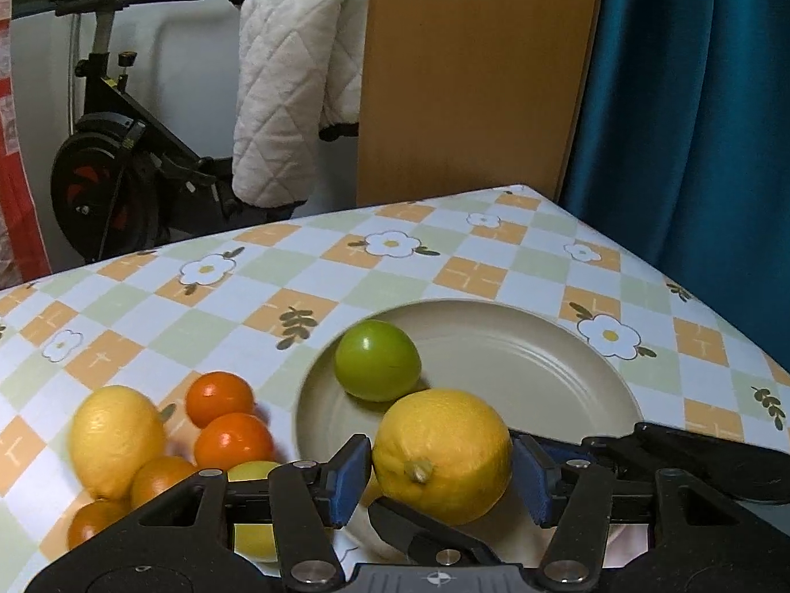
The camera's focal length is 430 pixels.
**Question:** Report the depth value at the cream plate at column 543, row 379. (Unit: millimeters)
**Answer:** Maybe 278 mm.

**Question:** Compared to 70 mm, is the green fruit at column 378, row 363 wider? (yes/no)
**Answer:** no

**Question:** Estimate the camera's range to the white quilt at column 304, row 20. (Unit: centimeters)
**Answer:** It's roughly 53.8 cm from the lens.

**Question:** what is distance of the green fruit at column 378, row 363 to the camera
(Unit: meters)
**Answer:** Around 0.230 m.

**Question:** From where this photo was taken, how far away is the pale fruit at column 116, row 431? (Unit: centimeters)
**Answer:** 16.2 cm.

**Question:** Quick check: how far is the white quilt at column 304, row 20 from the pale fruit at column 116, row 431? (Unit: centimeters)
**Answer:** 69.2 cm

